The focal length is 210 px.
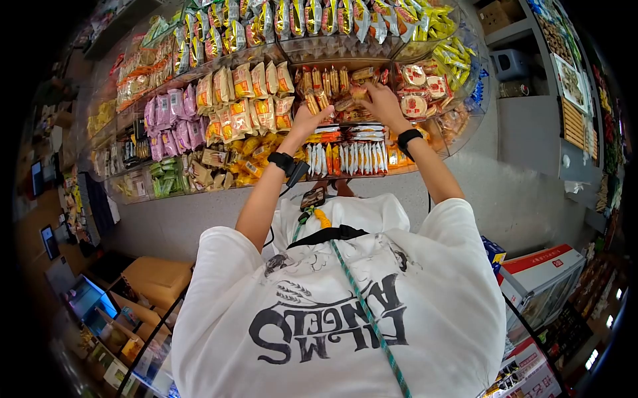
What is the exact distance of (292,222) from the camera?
52.2cm

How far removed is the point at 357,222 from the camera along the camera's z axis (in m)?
0.471

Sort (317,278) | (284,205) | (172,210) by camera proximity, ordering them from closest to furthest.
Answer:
(317,278)
(284,205)
(172,210)

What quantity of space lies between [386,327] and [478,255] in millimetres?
163

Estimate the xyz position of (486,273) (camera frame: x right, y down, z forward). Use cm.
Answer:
(21.4, 8.6, 20.2)

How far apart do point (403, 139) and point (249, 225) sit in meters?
0.394

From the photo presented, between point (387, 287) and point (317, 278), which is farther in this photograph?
point (317, 278)

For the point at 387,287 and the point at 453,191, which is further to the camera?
the point at 453,191

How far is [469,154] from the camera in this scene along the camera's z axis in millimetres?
1446

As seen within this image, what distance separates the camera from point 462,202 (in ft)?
1.137

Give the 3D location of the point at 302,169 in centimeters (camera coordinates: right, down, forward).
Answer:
(-5.5, -9.5, 47.4)

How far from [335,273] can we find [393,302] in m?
0.101

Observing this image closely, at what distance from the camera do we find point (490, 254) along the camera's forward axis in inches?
54.77

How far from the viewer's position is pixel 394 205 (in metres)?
0.573

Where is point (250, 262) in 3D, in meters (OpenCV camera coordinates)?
(-0.130, 0.090, 0.326)

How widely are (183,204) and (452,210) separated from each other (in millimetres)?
2072

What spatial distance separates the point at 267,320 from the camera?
0.209 metres

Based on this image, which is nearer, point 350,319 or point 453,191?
point 350,319

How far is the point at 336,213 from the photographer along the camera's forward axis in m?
0.474

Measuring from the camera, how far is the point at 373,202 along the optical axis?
603mm

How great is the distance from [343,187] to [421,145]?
927mm

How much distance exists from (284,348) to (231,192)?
1.699 meters

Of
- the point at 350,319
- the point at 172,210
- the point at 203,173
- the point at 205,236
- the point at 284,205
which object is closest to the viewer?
the point at 350,319
